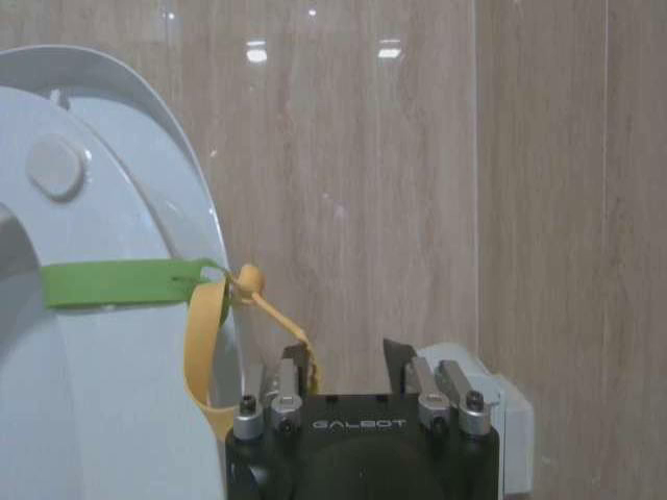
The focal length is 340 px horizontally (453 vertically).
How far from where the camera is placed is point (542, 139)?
0.408 meters

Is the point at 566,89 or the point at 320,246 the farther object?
the point at 320,246

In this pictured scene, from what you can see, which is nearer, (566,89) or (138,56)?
(566,89)

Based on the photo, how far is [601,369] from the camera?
0.341 m

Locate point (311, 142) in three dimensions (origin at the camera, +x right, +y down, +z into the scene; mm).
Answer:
(-40, -134, 540)

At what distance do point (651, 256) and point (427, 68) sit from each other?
36.9 centimetres

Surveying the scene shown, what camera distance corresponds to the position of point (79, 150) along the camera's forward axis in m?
0.240

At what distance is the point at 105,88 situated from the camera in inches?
11.83

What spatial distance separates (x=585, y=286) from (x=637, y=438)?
0.367 feet

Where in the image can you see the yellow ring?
[208, 355]

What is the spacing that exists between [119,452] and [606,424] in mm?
428

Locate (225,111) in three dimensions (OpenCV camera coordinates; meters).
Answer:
(-0.175, -0.169, 0.536)

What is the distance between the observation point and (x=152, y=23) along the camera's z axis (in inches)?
20.89

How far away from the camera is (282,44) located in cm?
54.0

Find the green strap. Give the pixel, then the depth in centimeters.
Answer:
[121, 282], 20.5 centimeters

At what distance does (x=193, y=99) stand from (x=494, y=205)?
1.588 feet

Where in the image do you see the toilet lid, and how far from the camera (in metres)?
[105, 396], 0.199 metres

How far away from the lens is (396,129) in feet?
1.790

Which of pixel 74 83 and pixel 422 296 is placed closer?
pixel 74 83

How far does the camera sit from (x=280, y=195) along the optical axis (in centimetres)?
53.8
